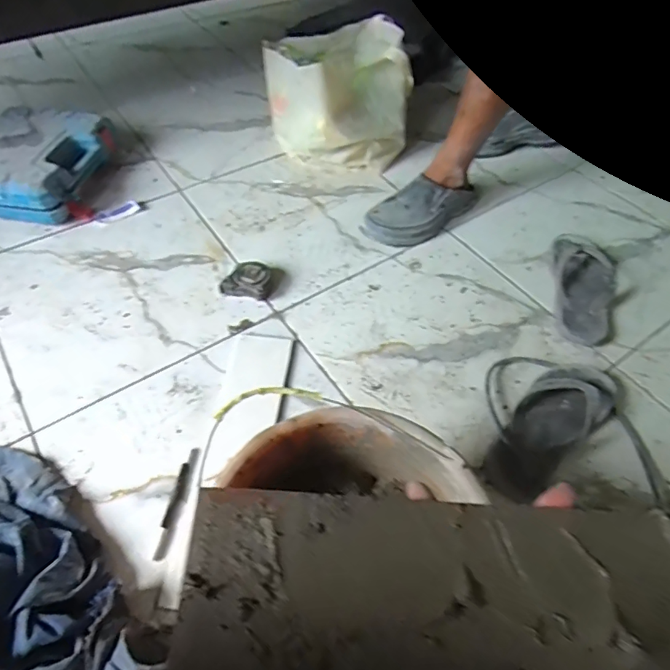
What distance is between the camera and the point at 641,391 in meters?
0.758

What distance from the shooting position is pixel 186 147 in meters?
1.111

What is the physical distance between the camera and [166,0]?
1.136 m

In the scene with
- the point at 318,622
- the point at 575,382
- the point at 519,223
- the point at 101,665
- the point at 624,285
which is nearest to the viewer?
the point at 318,622

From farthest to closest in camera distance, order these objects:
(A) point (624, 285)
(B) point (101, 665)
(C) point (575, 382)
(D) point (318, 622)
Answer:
(A) point (624, 285), (C) point (575, 382), (B) point (101, 665), (D) point (318, 622)

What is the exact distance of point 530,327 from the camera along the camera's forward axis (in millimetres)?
824

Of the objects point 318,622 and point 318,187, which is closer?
point 318,622

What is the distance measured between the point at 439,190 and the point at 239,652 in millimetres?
862

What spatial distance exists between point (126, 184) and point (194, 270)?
32.2cm

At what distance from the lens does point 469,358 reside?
2.535 feet

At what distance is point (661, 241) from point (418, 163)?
0.541 metres

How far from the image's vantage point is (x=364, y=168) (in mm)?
1083

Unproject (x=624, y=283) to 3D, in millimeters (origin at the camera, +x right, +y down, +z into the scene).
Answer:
(558, -99, 901)

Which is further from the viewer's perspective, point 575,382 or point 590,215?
point 590,215

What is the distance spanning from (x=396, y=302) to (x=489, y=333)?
169mm

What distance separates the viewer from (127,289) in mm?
842

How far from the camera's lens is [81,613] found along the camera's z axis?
0.499m

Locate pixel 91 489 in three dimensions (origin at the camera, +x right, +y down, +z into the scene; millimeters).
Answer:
(-323, 205, 627)

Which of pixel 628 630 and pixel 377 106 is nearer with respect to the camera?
pixel 628 630

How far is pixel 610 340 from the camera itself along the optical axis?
2.671 feet

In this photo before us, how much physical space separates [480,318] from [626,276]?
0.331m

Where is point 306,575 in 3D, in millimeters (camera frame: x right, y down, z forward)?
(-15, 130, 253)

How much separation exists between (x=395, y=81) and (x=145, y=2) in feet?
2.044
